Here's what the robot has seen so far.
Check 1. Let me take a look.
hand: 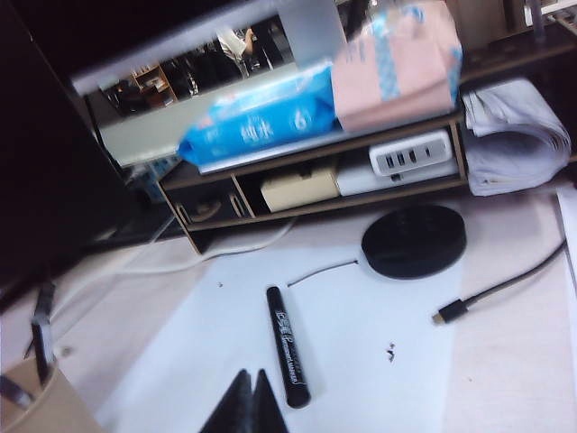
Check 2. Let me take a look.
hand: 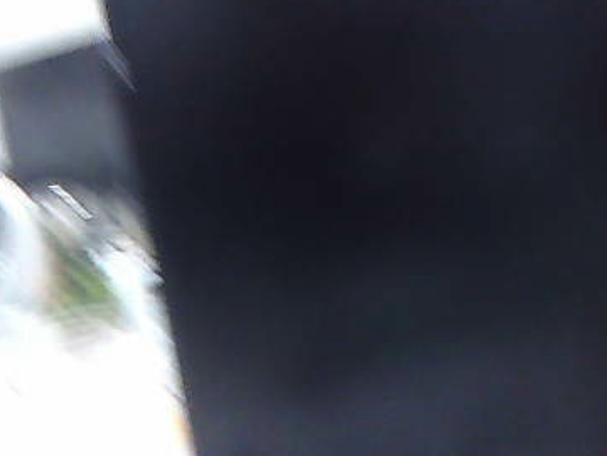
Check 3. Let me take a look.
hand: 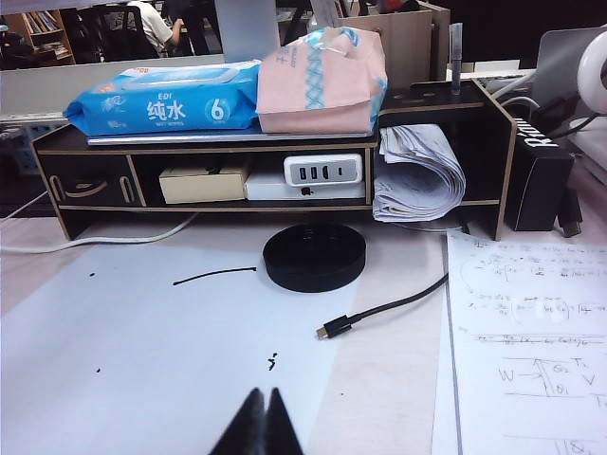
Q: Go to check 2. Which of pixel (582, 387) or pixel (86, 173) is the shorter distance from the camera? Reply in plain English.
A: Checking pixel (582, 387) against pixel (86, 173), the one with less depth is pixel (582, 387).
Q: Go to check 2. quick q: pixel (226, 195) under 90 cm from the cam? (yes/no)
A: Yes.
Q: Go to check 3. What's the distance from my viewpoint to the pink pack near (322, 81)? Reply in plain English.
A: The pink pack near (322, 81) has a depth from the camera of 39.8 cm.
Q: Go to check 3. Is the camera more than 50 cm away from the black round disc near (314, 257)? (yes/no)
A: No.
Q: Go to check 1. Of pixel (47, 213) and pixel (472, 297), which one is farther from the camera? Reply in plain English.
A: In terms of distance to the camera, between pixel (472, 297) and pixel (47, 213) the larger belongs to pixel (47, 213).
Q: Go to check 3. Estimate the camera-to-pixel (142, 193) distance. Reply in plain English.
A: The distance between the lens and pixel (142, 193) is 46.5 cm.
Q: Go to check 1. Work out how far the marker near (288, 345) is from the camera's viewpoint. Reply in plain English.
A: The z-distance from the camera to the marker near (288, 345) is 34.3 cm.
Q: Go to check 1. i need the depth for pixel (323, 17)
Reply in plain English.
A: The distance between the lens and pixel (323, 17) is 50.7 cm.
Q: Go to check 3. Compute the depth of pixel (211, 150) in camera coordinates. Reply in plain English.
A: From the lens, pixel (211, 150) is about 42.7 cm away.
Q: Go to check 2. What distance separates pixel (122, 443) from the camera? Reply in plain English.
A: Looking through the camera, pixel (122, 443) is about 76.0 cm away.
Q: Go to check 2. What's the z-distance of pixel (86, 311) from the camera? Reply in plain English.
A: The z-distance from the camera to pixel (86, 311) is 116.5 cm.
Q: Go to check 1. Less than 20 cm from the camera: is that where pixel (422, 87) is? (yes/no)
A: No.
